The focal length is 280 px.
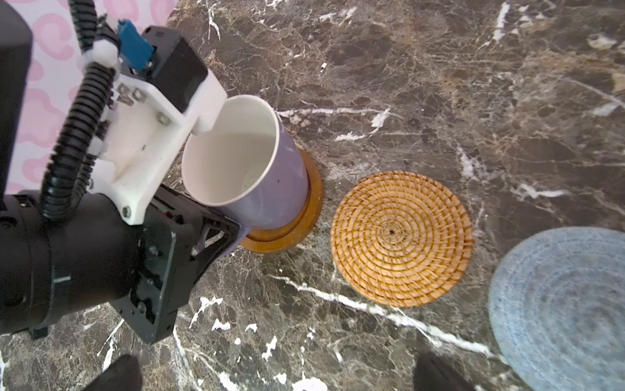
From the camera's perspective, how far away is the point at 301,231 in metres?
0.261

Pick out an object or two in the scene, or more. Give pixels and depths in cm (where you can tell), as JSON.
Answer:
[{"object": "lavender mug", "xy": [258, 173]}, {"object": "brown wooden coaster", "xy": [306, 217], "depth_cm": 26.4}]

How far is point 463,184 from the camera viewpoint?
0.816 ft

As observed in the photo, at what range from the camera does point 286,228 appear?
0.267m

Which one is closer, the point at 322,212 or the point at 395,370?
the point at 395,370

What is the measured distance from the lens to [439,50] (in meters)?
0.297

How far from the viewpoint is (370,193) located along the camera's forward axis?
0.262 m

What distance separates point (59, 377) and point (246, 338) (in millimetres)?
262

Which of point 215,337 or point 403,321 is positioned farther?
point 215,337

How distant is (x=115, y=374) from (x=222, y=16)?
47.4 centimetres

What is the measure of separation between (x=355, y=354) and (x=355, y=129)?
0.190 metres

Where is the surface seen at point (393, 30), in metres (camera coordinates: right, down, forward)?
(0.083, -0.162, 0.322)

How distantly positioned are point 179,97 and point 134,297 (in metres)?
0.105

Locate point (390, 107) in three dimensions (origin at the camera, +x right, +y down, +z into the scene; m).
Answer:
(0.073, -0.079, 0.291)

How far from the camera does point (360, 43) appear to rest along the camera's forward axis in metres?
0.329

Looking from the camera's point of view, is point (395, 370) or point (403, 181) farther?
point (403, 181)

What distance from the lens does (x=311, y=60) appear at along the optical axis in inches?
13.52

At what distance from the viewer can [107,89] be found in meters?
0.109
